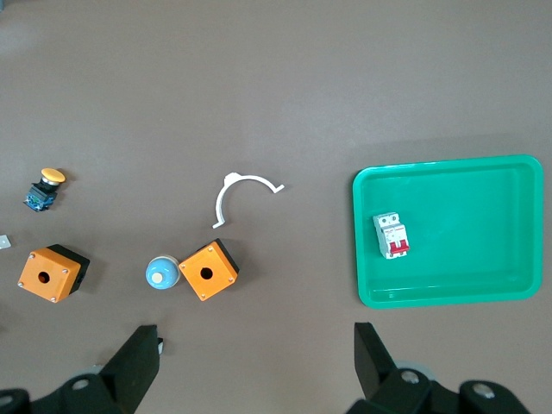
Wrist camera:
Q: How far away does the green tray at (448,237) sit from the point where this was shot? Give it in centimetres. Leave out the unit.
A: 62
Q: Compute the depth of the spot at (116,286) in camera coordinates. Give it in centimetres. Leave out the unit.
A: 66
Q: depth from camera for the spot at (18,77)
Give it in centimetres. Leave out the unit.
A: 61
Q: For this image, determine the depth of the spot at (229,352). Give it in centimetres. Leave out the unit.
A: 67
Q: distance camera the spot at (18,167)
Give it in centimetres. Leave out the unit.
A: 63
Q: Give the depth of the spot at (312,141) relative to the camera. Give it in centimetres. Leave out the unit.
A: 61
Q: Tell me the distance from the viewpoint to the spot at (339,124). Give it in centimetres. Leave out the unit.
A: 60
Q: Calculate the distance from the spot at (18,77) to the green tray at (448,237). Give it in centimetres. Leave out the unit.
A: 85
